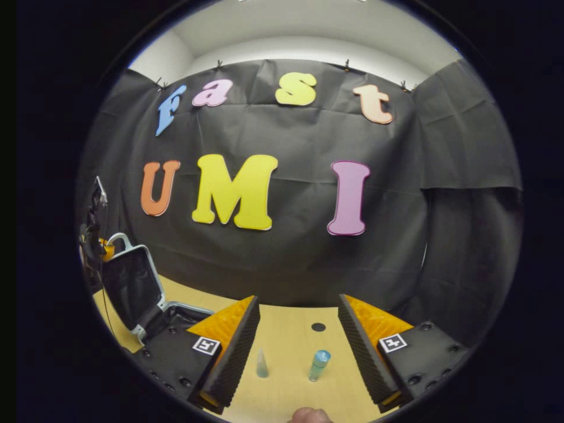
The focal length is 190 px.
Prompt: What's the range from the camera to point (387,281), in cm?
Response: 77.1 centimeters or so.

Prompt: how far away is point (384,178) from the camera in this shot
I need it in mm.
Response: Around 778 millimeters.

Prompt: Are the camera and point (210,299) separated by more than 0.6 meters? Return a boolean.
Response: True

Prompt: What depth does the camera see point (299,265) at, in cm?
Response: Maybe 77.5 centimeters.

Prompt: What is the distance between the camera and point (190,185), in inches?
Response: The camera is 32.2 inches from point (190,185).

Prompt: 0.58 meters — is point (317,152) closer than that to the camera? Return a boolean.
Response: False

